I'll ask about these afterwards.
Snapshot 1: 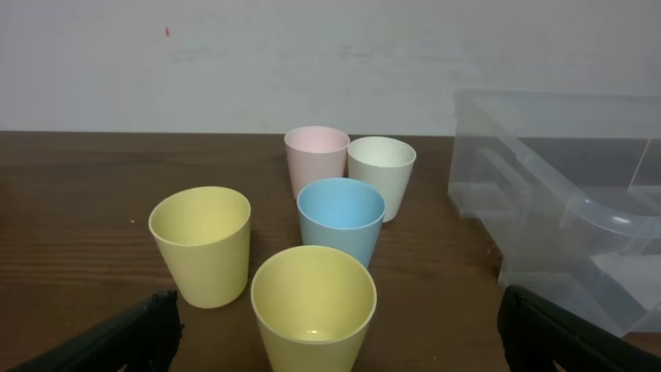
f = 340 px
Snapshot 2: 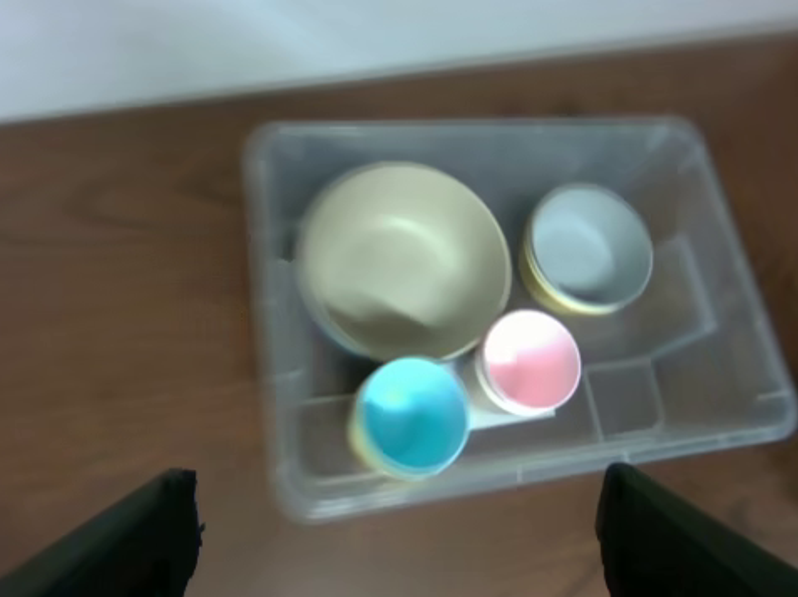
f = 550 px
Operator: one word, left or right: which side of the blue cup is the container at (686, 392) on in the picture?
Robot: Right
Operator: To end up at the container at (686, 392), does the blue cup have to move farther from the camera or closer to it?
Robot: Farther
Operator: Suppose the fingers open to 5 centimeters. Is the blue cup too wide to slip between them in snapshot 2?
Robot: Yes
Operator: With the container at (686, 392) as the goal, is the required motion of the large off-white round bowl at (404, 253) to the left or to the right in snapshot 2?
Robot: Right
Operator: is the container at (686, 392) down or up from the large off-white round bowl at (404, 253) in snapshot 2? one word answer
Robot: Down
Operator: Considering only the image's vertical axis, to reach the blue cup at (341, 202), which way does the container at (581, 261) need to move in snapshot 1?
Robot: Up
